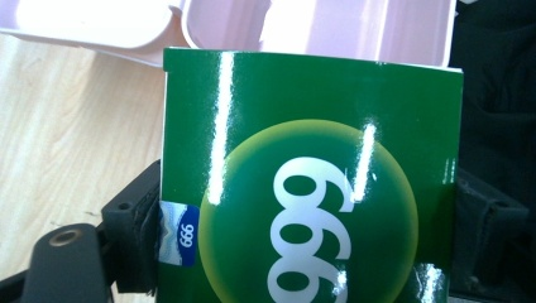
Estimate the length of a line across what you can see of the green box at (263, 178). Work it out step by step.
Physical size ≈ 7.7 cm
Endpoints: (162, 175), (452, 184)
Size in pixels = √((452 − 162)² + (184 − 175)²) = 290 px
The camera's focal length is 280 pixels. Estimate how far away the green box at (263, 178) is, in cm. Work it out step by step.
Distance = focal length × physical size / size in pixels = 280 × 7.7 / 290 = 7.4 cm
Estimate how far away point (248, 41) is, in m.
0.299
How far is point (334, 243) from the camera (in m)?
0.071
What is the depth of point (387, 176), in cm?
7.1
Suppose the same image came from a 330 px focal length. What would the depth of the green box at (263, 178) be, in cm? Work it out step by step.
Distance = focal length × physical size / size in pixels = 330 × 7.7 / 290 = 8.8 cm
